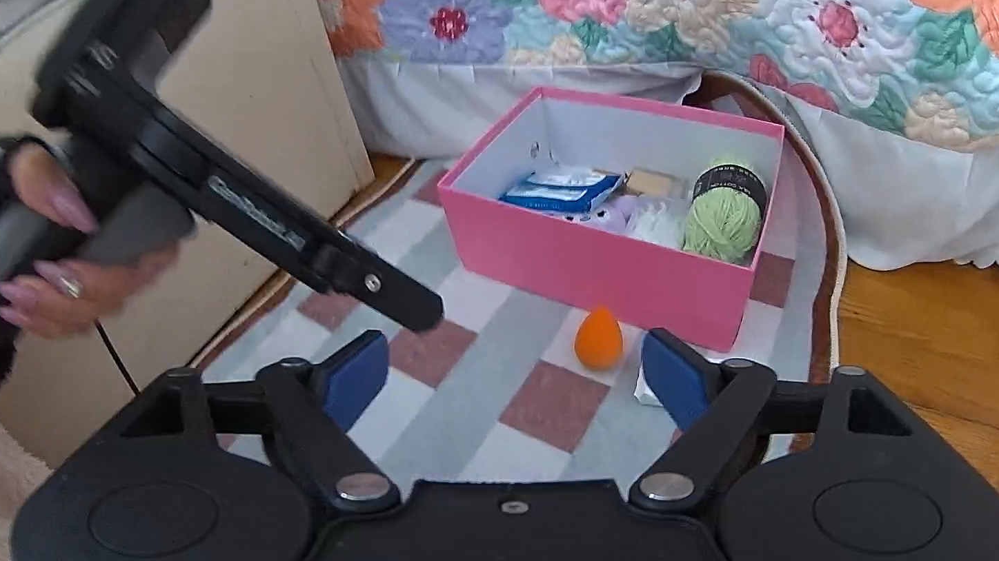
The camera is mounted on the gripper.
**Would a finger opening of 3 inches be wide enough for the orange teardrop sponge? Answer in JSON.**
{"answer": true}

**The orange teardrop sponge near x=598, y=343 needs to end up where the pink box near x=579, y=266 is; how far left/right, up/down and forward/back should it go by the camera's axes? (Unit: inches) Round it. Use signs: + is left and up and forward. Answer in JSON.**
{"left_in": 0, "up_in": 2, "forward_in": 1}

